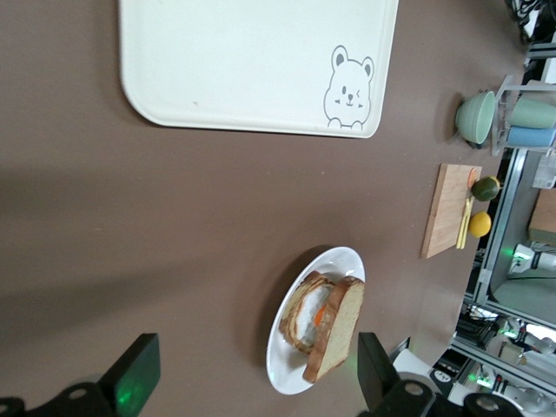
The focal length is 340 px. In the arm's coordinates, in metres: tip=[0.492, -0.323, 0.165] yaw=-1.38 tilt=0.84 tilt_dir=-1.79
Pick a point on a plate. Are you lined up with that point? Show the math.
Plate: pixel (339, 262)
Going straight down, the gripper lands at: (119, 236)
Error right in the picture ≈ 0.288 m
Error up in the picture ≈ -0.143 m
Picture right, in the arm's axes = (cos(yaw), sin(yaw)) = (cos(-1.38), sin(-1.38)) = (0.190, -0.982)
Picture up, in the arm's axes = (-sin(yaw), cos(yaw)) = (0.982, 0.190)
Move = error right × picture right + error up × picture up = 0.288 × (0.190, -0.982) + (-0.143) × (0.982, 0.190) = (-0.086, -0.310) m
Goal = tip + move = (0.492, -0.323) + (-0.086, -0.310) = (0.406, -0.633) m
Length of the move = √((-0.086)² + (-0.310)²) = 0.322 m
Lined up (within 0.02 m)? 0.322 ≥ 0.02, so no
